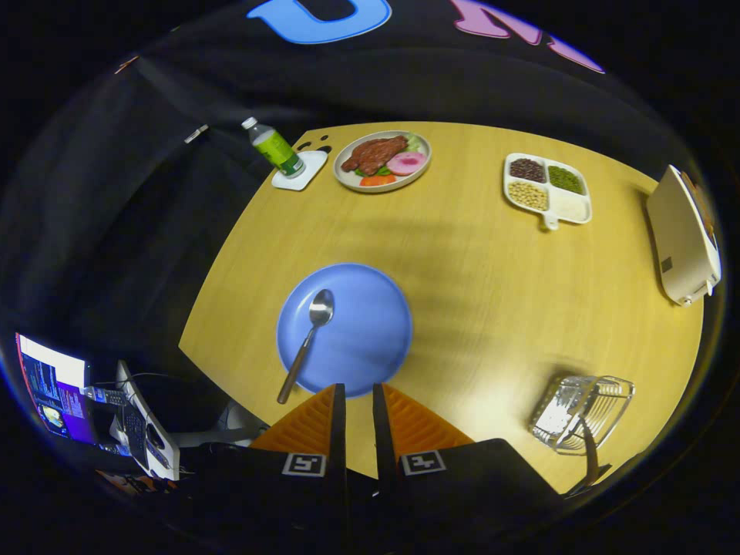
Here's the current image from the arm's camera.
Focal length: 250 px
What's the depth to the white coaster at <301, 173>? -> 0.546 meters or so.
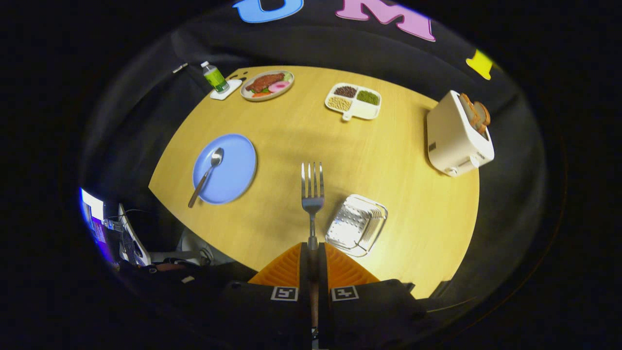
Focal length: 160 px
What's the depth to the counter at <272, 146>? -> 0.386 meters or so.
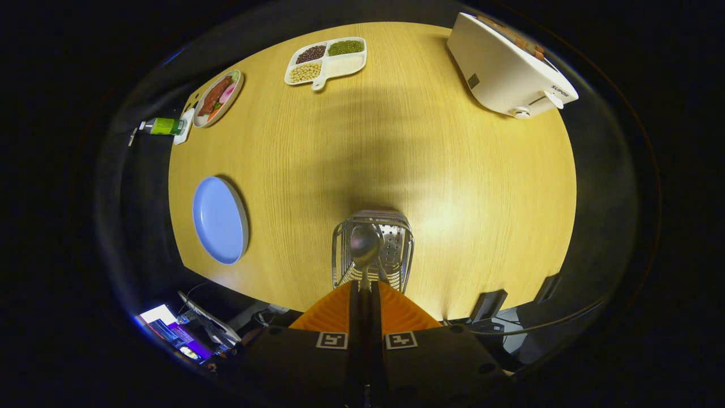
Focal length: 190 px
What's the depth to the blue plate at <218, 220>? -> 0.315 meters or so.
